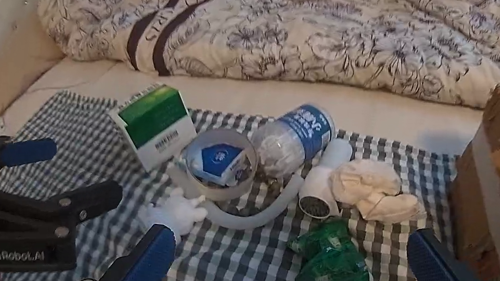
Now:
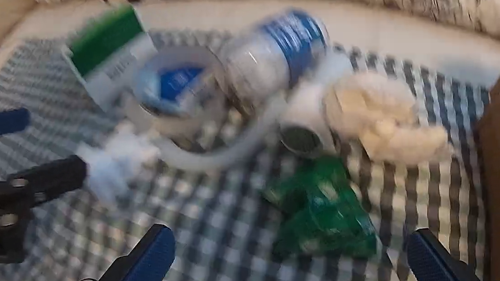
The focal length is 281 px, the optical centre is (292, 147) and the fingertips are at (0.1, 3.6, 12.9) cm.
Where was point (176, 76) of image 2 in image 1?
[216, 153]
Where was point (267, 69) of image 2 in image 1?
[288, 153]
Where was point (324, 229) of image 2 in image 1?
[332, 268]
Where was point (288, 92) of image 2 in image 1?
[304, 171]
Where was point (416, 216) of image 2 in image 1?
[398, 259]
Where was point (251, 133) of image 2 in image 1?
[276, 201]
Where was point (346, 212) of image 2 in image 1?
[348, 256]
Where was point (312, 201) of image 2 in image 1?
[324, 249]
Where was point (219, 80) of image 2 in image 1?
[250, 159]
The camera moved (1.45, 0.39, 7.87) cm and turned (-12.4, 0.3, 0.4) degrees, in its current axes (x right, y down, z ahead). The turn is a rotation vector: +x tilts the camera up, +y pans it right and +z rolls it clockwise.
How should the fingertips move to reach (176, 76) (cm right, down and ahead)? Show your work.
Same point in image 1: (216, 153)
Lens distortion: too large to triangulate
Estimated depth ≈ 23.0 cm
Right of the camera ≈ -10.3 cm
Down from the camera ≈ -6.4 cm
From the fingertips = (right, down, depth) − fingertips = (-10.3, -6.4, 23.0) − (0.1, 3.6, 12.9) = (-10.4, -10.0, 10.1) cm
Between the fingers? no
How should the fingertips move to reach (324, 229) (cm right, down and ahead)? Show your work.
Same point in image 1: (332, 268)
Lens distortion: too large to triangulate
Estimated depth ≈ 15.9 cm
Right of the camera ≈ 1.9 cm
Down from the camera ≈ 4.8 cm
From the fingertips = (right, down, depth) − fingertips = (1.9, 4.8, 15.9) − (0.1, 3.6, 12.9) = (1.8, 1.2, 3.0) cm
Between the fingers? no
